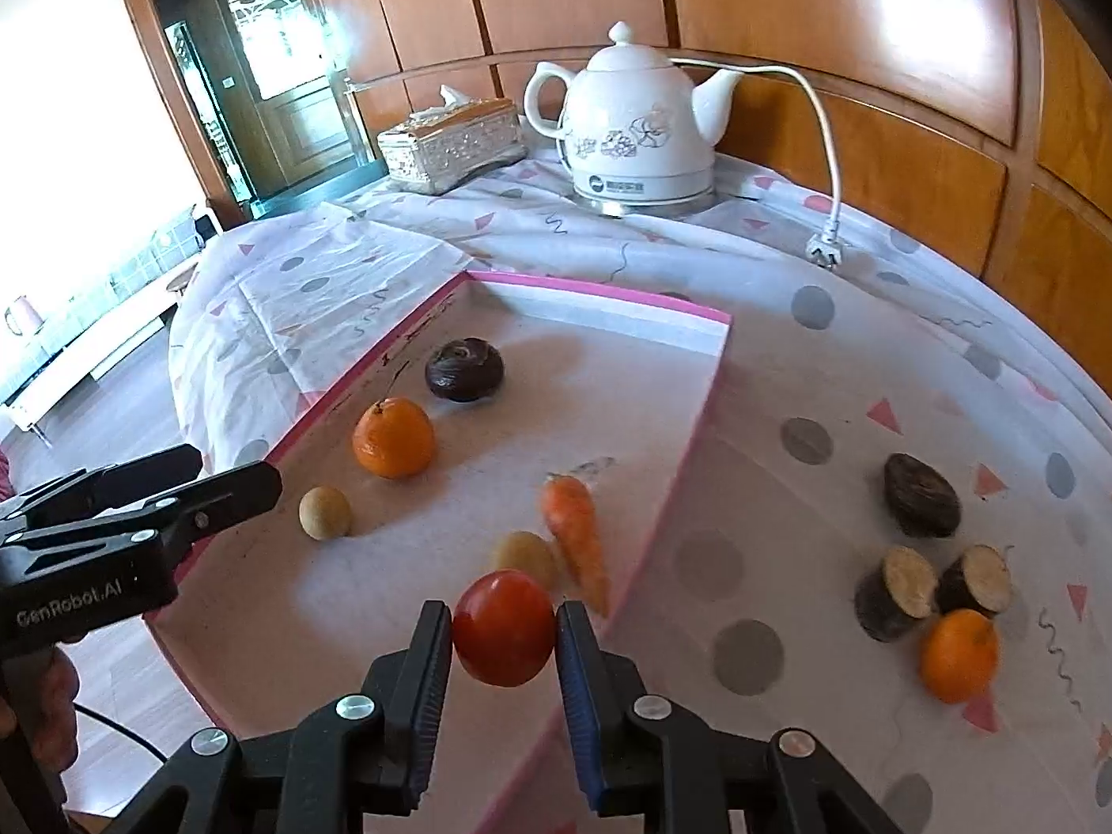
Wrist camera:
**In a left-right mirrored copy of the photo, which side of the cut dark cylinder at (897, 595) is the dark wrinkled fruit at (466, 369) on, left or right?
1: left 2: right**
2

**If the orange at (391, 441) were mistakenly moved to exactly where the cut dark cylinder at (897, 595) is, would it shift to the right or left?
1: left 2: right**
2

**Someone says the cut dark cylinder at (897, 595) is nearer to the camera than the dark wrinkled fruit at (466, 369). Are they right?
1: yes 2: no**
1

**If a photographer sorted just the cut dark cylinder at (897, 595) and the dark wrinkled fruit at (466, 369) into near and far layers, would the dark wrinkled fruit at (466, 369) go in the background or the foreground?
1: the background 2: the foreground**
1

**Trimming the image from the top edge downward, which of the orange at (391, 441) or the cut dark cylinder at (897, 595) stays visible longer?
1: the cut dark cylinder 2: the orange**
1

